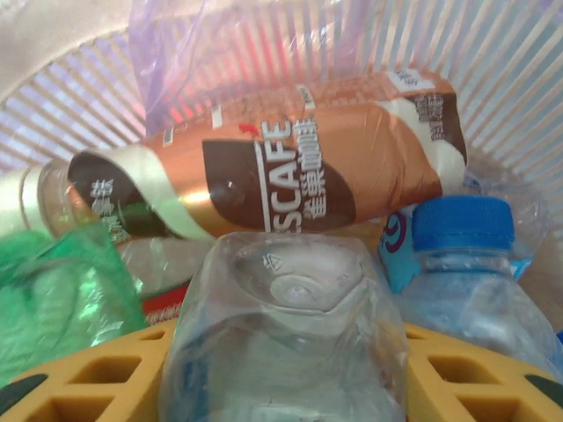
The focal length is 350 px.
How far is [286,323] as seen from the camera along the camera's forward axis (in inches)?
2.71

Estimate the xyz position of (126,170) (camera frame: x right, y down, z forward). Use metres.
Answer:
(-0.052, -0.013, 0.115)

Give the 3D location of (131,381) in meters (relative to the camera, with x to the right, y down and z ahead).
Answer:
(-0.027, 0.031, 0.062)

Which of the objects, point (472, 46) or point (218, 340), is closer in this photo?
point (218, 340)

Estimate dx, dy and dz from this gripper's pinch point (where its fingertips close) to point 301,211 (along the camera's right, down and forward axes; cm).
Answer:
(0.6, -3.4, 2.0)

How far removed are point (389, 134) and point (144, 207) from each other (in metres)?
0.08

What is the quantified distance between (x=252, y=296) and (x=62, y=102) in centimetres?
12.9

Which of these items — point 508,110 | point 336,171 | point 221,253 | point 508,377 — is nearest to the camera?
point 508,377

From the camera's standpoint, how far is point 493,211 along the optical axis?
109 mm

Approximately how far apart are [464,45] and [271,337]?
0.12 metres

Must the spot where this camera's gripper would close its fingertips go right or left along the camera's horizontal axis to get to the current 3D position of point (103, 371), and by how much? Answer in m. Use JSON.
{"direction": "left", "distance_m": 0.038}

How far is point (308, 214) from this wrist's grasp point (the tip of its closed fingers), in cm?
3.9

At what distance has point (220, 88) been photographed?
0.576 feet

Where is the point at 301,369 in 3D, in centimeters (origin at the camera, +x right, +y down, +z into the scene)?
(0.4, 3.0, 6.5)

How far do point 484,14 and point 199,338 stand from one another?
0.436ft

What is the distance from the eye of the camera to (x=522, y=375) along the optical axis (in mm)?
63

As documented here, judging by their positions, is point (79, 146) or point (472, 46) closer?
point (472, 46)

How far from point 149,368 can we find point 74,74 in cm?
13.1

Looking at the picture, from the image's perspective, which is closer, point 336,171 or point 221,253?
point 221,253

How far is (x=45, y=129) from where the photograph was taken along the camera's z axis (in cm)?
14.2

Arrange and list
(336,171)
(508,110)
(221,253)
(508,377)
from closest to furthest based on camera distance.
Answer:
(508,377) < (221,253) < (336,171) < (508,110)

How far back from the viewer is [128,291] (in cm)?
10.9

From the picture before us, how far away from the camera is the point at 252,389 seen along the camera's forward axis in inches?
2.46

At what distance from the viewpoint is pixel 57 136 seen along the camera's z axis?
14.9 centimetres

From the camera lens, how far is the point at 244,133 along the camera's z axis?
113 mm

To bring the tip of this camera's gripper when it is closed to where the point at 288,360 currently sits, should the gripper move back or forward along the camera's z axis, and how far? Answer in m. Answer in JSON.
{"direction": "back", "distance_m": 0.028}

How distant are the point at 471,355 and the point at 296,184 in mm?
65
